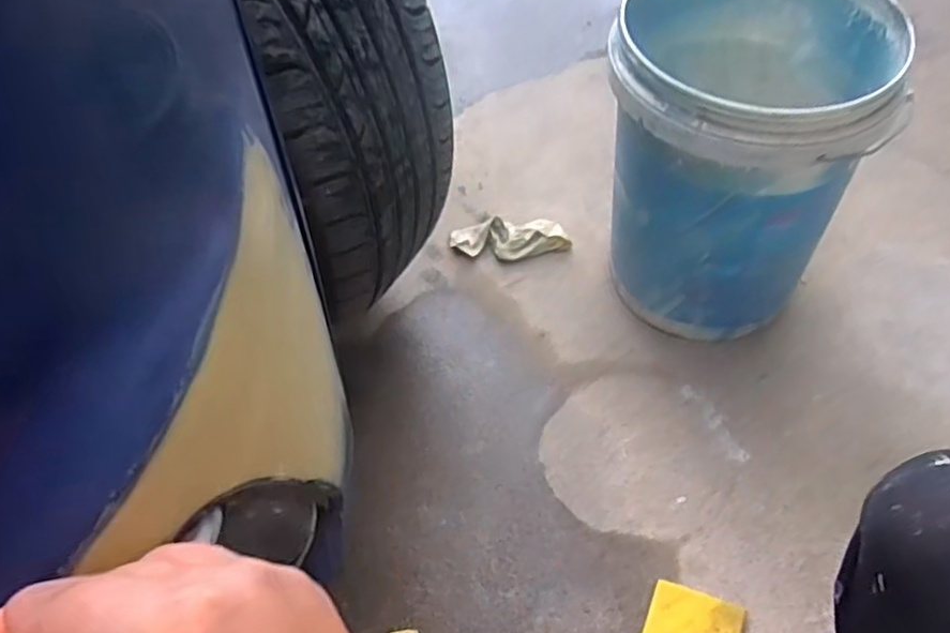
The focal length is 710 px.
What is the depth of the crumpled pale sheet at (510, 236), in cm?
106.2
